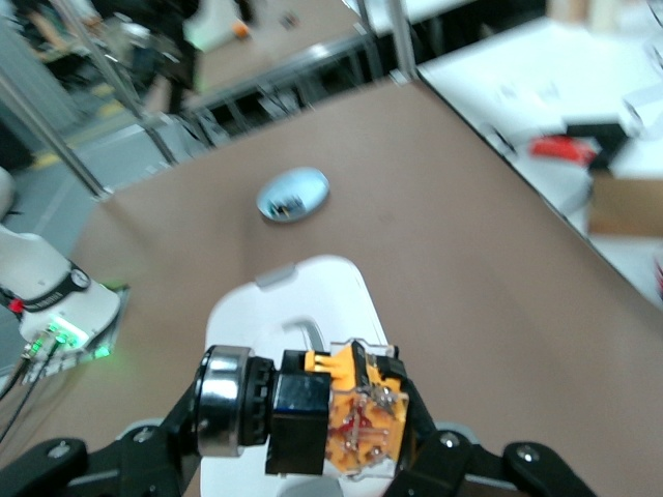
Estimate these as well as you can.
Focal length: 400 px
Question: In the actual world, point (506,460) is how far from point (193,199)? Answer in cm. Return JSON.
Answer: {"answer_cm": 120.6}

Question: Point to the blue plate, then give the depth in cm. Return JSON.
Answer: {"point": [292, 196], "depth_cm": 102.3}

